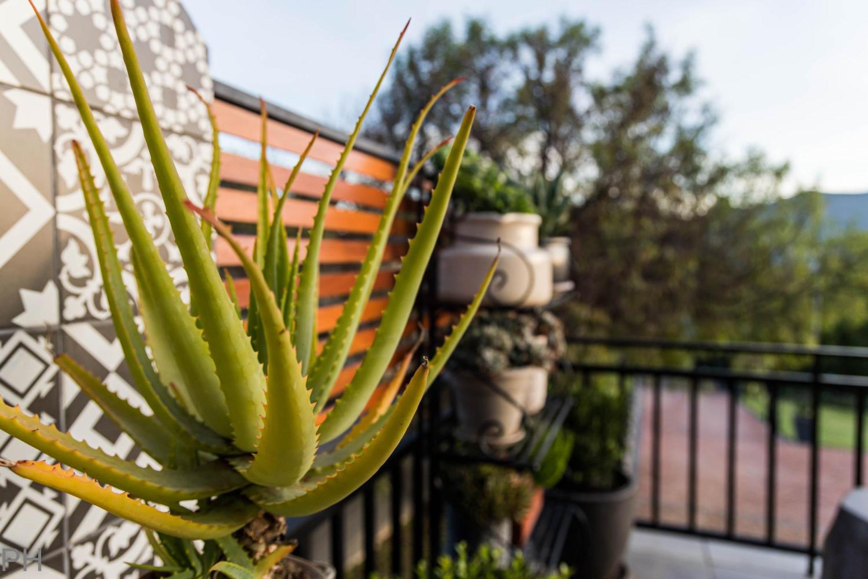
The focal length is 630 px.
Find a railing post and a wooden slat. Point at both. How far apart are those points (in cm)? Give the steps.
Railing post: at (813, 463), depth ≈ 253.5 cm
Wooden slat: at (303, 214), depth ≈ 135.8 cm
Gap across the image ≈ 199.3 cm
Depth gap = 253.5 − 135.8 = 117.7 cm
Total distance = √(gap across the image² + depth gap²) = √(199.3² + 117.7²) = 231.5 cm
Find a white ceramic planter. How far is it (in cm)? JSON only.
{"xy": [511, 266], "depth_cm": 150.2}
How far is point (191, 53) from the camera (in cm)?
104.4
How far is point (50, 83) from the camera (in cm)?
87.4
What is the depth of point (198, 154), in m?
1.05
